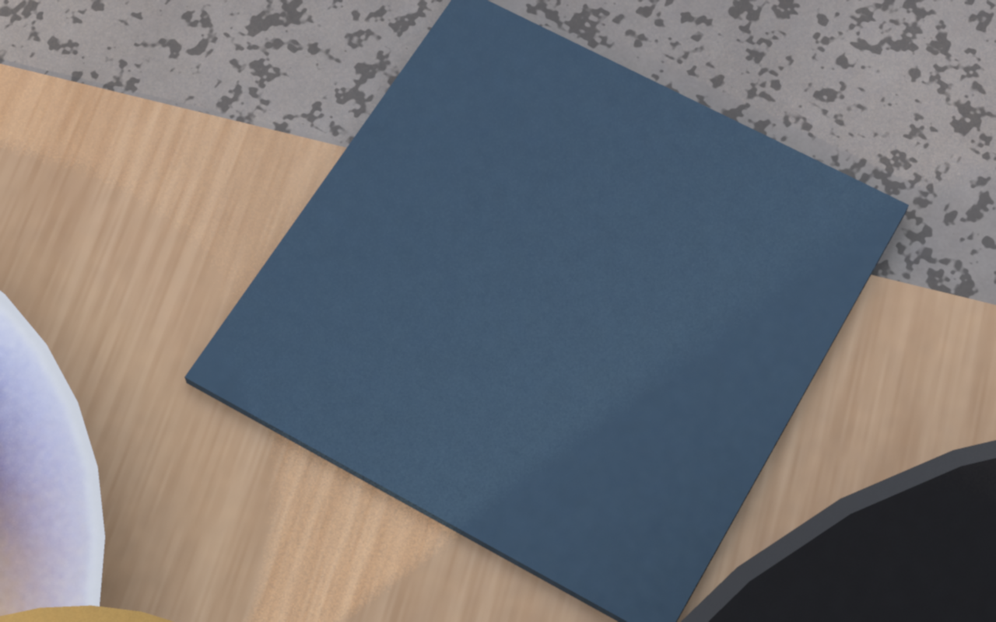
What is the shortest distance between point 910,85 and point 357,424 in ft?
0.444

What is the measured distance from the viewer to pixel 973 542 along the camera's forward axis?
0.341m

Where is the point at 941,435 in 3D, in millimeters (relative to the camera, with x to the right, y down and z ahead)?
(83, 23, 382)

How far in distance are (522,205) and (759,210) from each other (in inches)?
1.83

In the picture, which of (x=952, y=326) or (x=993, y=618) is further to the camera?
(x=952, y=326)

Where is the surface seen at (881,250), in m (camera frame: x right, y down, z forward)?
(0.075, -0.012, 0.396)

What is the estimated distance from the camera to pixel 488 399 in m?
0.382

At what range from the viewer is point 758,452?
1.238 feet

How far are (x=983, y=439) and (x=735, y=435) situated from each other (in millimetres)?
47

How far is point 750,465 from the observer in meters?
0.376

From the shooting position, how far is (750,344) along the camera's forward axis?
1.269 feet

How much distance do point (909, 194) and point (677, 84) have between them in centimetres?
5.2

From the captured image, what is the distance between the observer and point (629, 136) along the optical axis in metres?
0.407

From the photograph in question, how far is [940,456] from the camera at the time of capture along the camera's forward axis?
33.2cm

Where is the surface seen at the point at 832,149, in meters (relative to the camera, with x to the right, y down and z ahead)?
(0.068, -0.033, 0.410)

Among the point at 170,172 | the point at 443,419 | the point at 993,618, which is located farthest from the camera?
the point at 170,172

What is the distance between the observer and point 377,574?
14.55 inches

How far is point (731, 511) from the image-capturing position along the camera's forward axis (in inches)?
14.65

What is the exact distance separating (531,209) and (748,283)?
0.045 m

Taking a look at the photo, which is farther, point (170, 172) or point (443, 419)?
point (170, 172)

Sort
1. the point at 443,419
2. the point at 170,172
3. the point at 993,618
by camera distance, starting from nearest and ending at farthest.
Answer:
the point at 993,618 → the point at 443,419 → the point at 170,172
